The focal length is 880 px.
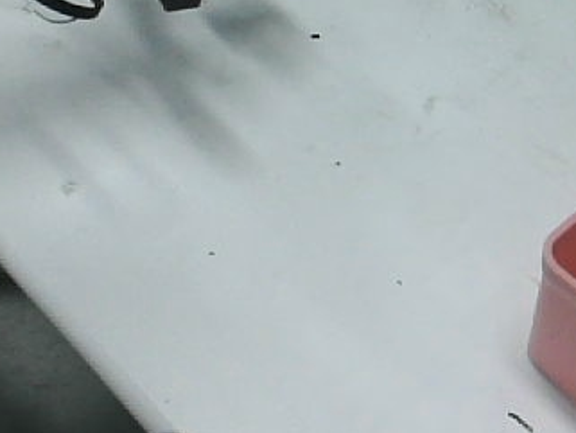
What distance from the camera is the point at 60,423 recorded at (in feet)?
4.061

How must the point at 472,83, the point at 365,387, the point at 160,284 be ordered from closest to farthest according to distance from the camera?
the point at 365,387, the point at 160,284, the point at 472,83

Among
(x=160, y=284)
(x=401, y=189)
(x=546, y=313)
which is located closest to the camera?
(x=546, y=313)

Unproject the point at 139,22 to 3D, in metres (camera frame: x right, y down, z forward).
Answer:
(-0.096, -0.126, 0.603)

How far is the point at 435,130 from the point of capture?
0.547 m

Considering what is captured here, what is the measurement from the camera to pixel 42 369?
1.285m

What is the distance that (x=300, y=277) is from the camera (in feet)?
1.606

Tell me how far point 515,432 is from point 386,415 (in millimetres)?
66

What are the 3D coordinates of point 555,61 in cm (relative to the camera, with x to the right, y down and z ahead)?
(17.7, -10.3, 57.6)

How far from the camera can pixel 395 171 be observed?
529mm

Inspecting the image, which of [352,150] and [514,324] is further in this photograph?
[352,150]

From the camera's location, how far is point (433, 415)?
17.34 inches

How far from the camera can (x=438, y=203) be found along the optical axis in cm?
51.5

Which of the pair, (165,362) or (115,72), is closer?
(165,362)

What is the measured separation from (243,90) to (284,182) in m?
0.076

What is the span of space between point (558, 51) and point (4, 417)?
95.2cm

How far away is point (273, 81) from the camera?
0.572 m

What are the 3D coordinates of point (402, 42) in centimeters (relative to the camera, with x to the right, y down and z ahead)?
(7.7, -11.6, 59.0)

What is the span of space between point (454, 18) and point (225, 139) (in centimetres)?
18.3

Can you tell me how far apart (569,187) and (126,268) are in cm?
26.1

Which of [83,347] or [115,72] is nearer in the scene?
[83,347]

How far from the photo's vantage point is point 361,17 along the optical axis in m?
0.604

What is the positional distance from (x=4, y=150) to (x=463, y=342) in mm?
289
